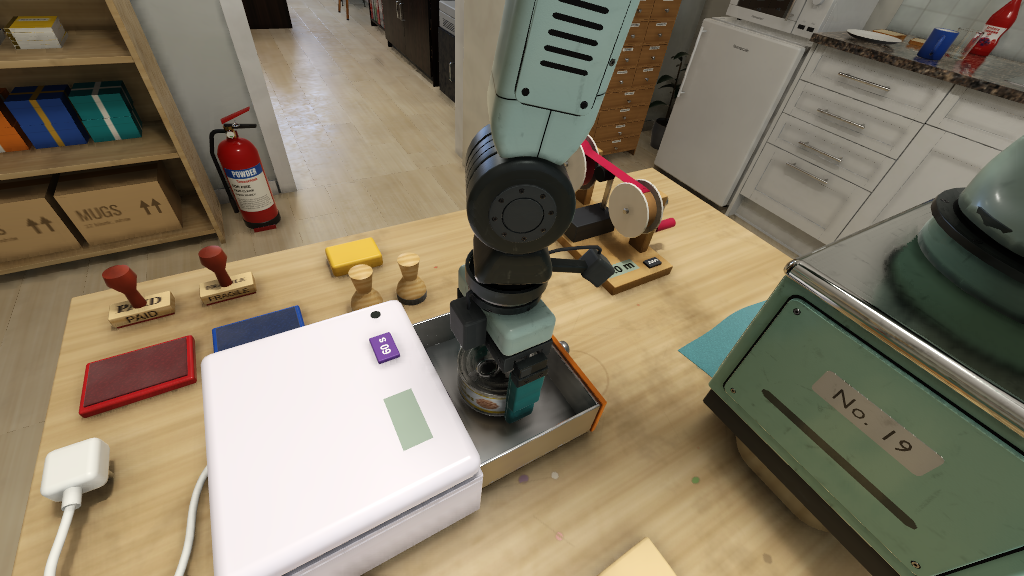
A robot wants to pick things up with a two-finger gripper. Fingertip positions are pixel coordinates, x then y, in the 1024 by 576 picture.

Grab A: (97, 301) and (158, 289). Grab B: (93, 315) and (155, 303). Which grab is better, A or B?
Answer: A

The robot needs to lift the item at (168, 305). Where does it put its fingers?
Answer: [[100, 308], [155, 274]]

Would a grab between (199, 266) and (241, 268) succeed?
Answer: Yes

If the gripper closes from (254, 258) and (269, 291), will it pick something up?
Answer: No

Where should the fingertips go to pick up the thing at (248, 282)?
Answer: [[197, 275], [242, 267]]

